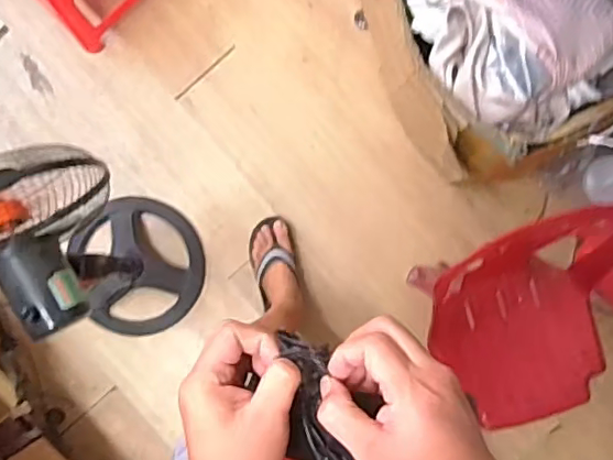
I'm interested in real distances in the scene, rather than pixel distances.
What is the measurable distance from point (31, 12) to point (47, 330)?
0.88 m

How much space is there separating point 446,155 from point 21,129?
0.98 m

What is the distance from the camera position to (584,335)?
1.14m

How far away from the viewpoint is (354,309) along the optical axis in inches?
57.27

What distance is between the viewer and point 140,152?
4.773 feet

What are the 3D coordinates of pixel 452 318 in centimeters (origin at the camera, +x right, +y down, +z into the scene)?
(27.9, 17.6, 117.0)

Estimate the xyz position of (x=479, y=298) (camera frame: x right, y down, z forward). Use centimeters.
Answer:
(32.8, 13.8, 117.0)

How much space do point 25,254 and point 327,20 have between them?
2.945 feet

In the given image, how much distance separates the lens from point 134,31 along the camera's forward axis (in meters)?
1.47

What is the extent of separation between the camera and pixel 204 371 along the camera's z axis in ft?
1.35

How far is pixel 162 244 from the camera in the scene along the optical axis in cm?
144.3

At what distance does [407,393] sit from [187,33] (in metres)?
1.30

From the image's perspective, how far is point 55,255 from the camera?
975 mm

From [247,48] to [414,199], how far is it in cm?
52.6

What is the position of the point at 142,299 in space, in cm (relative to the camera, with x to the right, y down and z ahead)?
(-38.5, 17.2, 143.1)

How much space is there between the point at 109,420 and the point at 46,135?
69.5 cm

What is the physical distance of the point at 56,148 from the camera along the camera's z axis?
3.156ft

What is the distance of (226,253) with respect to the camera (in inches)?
57.39
